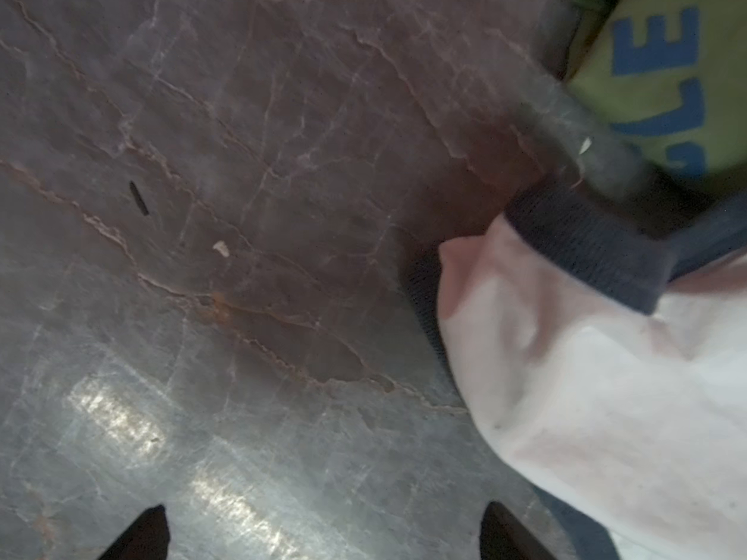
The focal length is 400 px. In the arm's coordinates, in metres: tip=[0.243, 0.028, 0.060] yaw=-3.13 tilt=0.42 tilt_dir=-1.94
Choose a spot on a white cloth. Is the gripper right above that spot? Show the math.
White cloth: at (706, 421)
Spot straight below the gripper: (296, 434)
Gap right in the picture: about 0.134 m
Gap up in the picture: about 0.008 m
Picture right, in the arm's axes = (cos(yaw), sin(yaw)) = (cos(-3.13), sin(-3.13)) = (-1.000, -0.012)
Picture up, in the arm's axes = (-sin(yaw), cos(yaw)) = (0.012, -1.000)
Move = gap right * picture right + gap up * picture up = 0.134 * (-1.000, -0.012) + 0.008 * (0.012, -1.000) = (-0.134, -0.010) m
Goal = tip + move = (0.243, 0.028) + (-0.134, -0.010) = (0.109, 0.018) m
Length of the move = sqrt((-0.134)^2 + (-0.010)^2) = 0.134 m
Lined up (within 0.02 m)? 0.134 >= 0.02, so no
